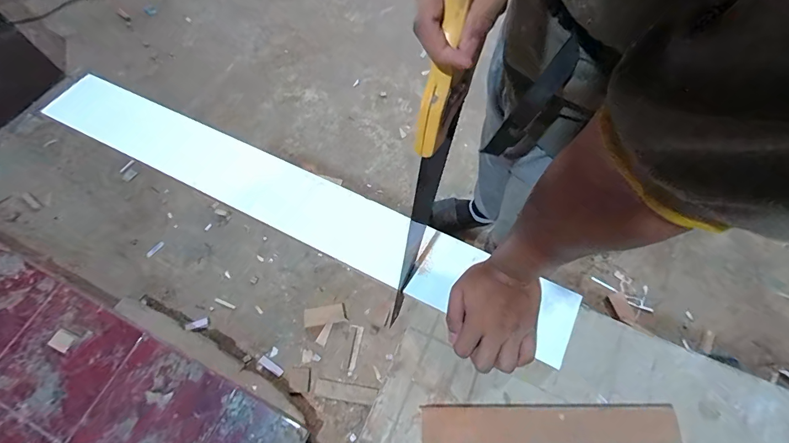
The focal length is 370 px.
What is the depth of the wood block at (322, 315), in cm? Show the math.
Edges: (303, 319), (346, 311)
True size ~ 13.3 cm
Size in pixels = sqrt((346 - 303)**2 + (319 - 311)**2) = 44 px
Distance from the camera = focal length * true size / size in pixels = 370 * 13.3 / 44 = 111.8 cm
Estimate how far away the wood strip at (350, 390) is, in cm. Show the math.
Edges: (314, 386), (376, 397)
True size ~ 17.9 cm
Size in pixels = sqrt((376 - 314)**2 + (397 - 386)**2) = 63 px
Distance from the camera = focal length * true size / size in pixels = 370 * 17.9 / 63 = 105.1 cm
